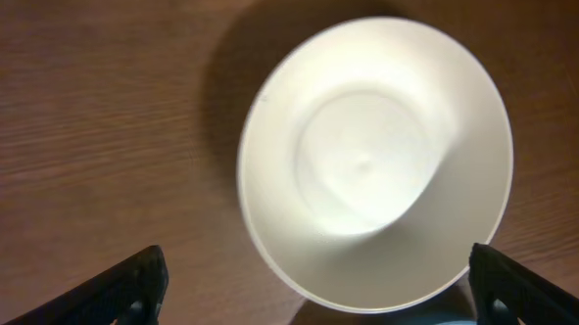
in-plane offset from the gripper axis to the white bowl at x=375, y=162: right by 2.1 inches / down by 2.0 inches
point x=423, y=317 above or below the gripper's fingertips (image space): below
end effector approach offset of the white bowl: 6.5 inches
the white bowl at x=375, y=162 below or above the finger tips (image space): above
